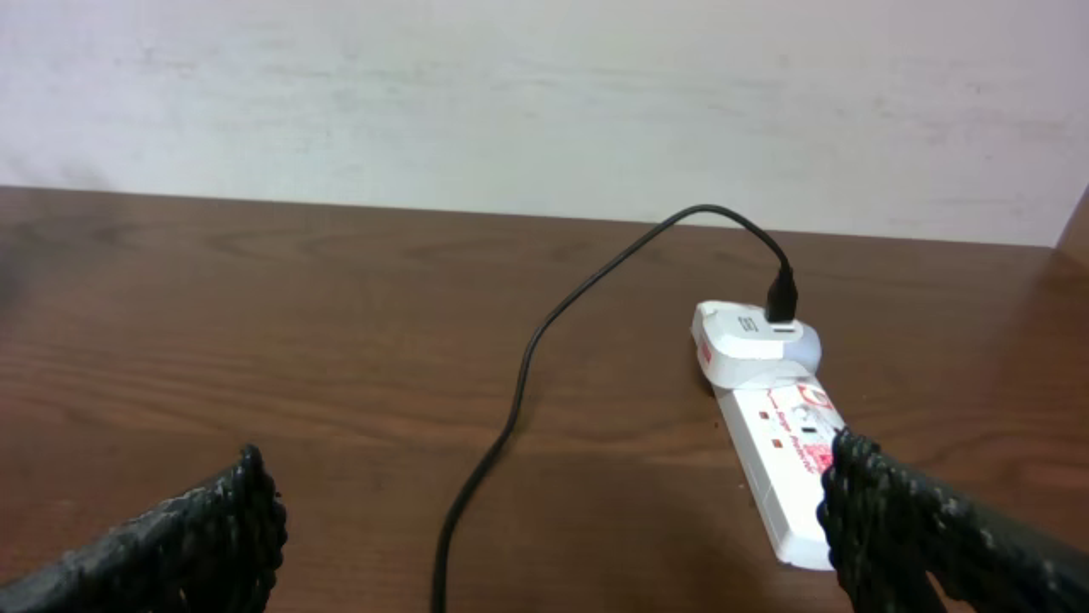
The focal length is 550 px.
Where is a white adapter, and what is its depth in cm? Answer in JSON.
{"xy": [758, 356], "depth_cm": 33.1}
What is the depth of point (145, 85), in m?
0.554
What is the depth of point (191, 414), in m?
0.335
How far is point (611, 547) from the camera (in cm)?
27.1
